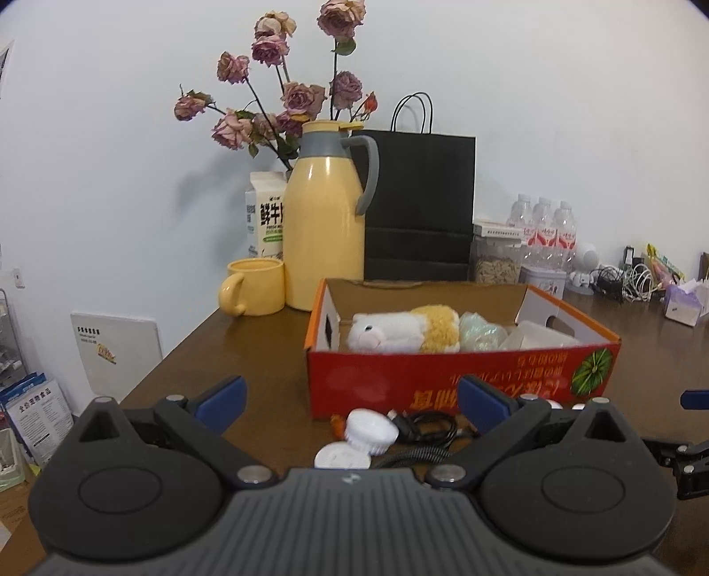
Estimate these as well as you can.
> Pick the farther one: the surface at (x=344, y=321) or the surface at (x=151, y=89).
surface at (x=151, y=89)
> What's the depth to the surface at (x=440, y=156) in inches?
23.4
> Looking at this photo, what's the depth of the surface at (x=146, y=150) in inches?
27.7
> Guess how far the surface at (x=205, y=328) is from the lens. (in inches)
18.0
> What's the distance between the surface at (x=344, y=321) and the surface at (x=146, y=150) in inches?
28.7
> What's the z-distance of the surface at (x=402, y=102) from the camera in inches?
24.8
